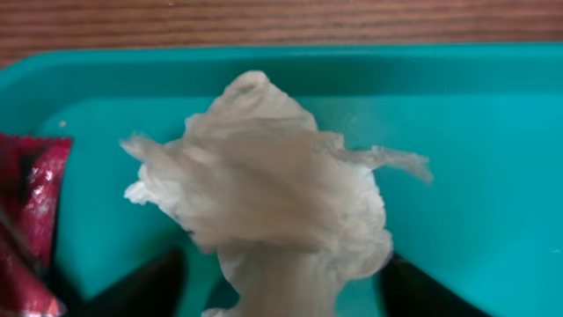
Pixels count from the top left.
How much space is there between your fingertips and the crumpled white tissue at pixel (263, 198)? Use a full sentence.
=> The gap between the jaw tips and the crumpled white tissue at pixel (263, 198) is about 2.3 cm.
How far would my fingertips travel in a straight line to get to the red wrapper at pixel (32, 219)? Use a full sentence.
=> The distance separating the red wrapper at pixel (32, 219) from the fingertips is 9.3 cm.
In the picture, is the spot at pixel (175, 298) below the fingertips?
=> Yes.
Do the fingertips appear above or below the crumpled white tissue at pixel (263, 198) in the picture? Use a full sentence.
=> The fingertips appear below the crumpled white tissue at pixel (263, 198) in the picture.
